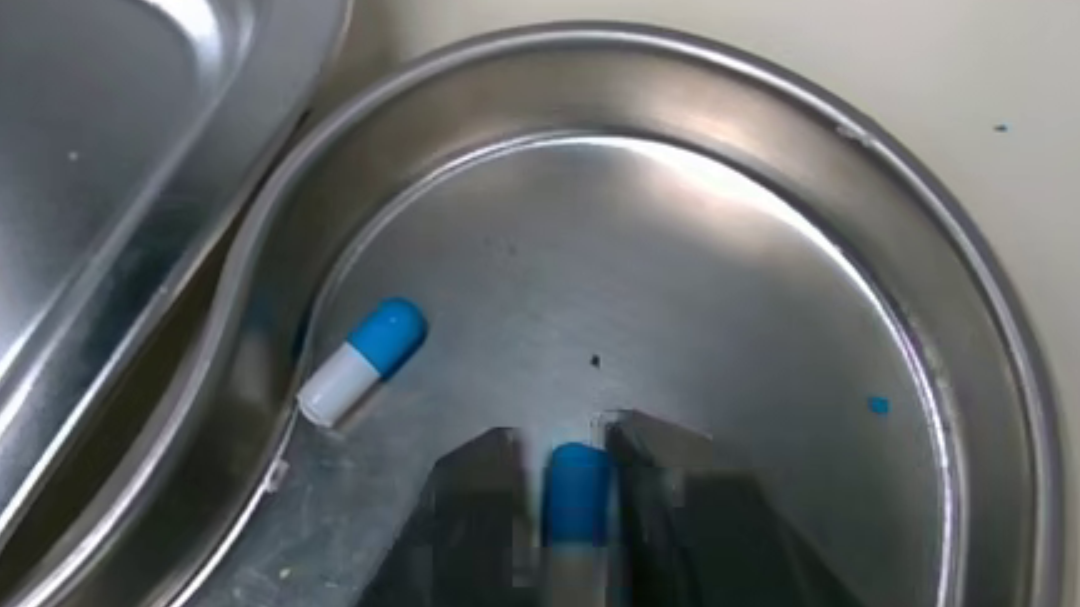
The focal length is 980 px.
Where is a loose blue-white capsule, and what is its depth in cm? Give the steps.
Pixel: (366, 363)
Endpoints: (306, 418), (415, 308)
Apparent span = √((415 - 306)² + (418 - 308)²) = 155 px
True span ≈ 2.2 cm
Depth = focal length · true span / apparent span = 980 · 2.2 / 155 = 13.9 cm
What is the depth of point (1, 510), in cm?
12.0
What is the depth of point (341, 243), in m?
0.14
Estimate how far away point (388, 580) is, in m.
0.08
